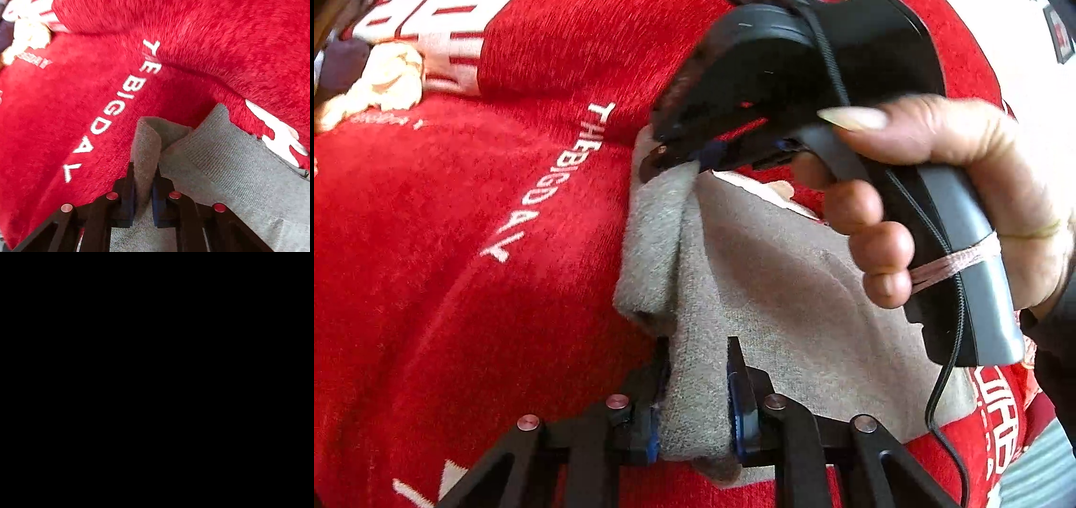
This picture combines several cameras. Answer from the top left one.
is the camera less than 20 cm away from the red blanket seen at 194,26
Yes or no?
Yes
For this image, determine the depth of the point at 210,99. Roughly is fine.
Approx. 19 cm
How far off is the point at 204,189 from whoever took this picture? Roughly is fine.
Approx. 12 cm
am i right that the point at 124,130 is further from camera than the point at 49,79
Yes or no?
No
